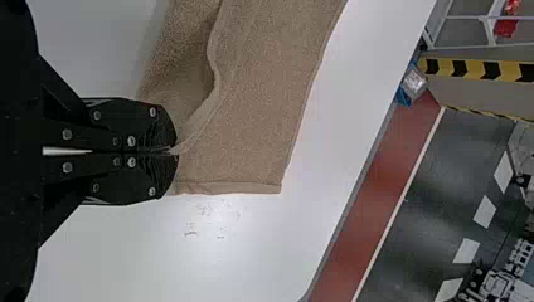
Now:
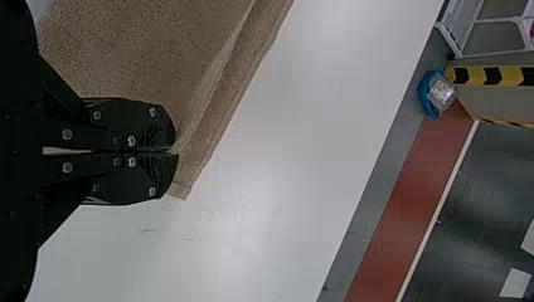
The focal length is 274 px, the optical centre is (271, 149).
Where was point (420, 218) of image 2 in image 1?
[389, 197]
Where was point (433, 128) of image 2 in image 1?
[405, 115]
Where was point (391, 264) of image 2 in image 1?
[362, 240]
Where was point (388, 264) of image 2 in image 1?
[360, 240]
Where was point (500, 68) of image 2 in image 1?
[466, 61]
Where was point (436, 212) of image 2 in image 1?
[404, 191]
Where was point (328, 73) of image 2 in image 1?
[332, 96]
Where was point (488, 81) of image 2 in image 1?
[455, 72]
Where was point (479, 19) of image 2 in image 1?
[449, 15]
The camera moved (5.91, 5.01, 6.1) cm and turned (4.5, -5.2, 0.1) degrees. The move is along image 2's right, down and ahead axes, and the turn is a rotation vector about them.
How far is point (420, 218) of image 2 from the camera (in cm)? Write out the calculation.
In image 1: (389, 197)
Lens distortion: small
Without the rotation = (389, 197) rotated by (-4.5, 5.2, -0.1) degrees = (422, 222)
Shift in y = 222 − 218 = 4 px, too small to triangulate
Estimated depth ≈ 242.7 cm
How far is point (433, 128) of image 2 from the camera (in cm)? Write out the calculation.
In image 1: (405, 115)
Lens distortion: small
Without the rotation = (405, 115) rotated by (-4.5, 5.2, -0.1) degrees = (436, 135)
Shift in y = 135 − 128 = 7 px, too small to triangulate
Estimated depth ≈ 218.8 cm
